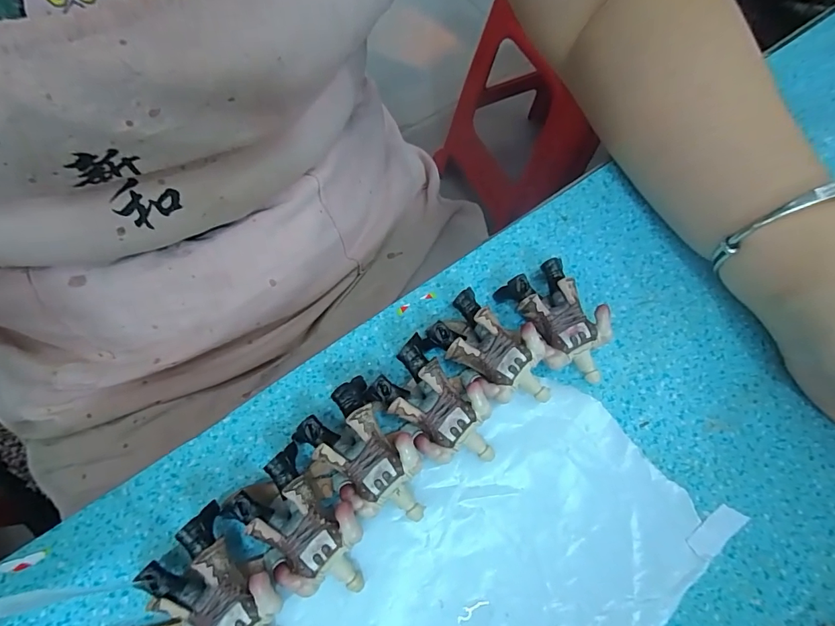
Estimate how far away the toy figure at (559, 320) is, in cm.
21.3
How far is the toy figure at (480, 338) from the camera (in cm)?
20.6
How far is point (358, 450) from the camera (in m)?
0.175
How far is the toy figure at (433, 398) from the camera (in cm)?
19.5
